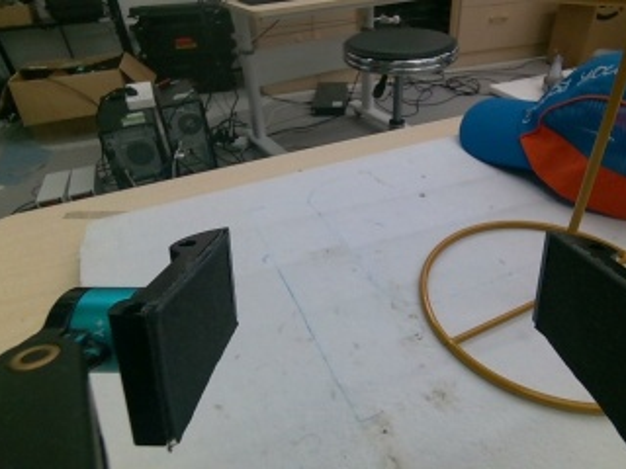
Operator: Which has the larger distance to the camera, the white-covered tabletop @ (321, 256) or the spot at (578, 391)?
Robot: the white-covered tabletop @ (321, 256)
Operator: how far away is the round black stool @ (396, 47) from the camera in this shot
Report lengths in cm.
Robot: ~110cm
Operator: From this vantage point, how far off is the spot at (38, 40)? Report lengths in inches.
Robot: ~103in
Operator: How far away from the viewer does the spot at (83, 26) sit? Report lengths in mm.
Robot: ~2619mm
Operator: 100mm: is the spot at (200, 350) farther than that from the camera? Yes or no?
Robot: no
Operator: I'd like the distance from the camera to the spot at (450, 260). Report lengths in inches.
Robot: ~12in
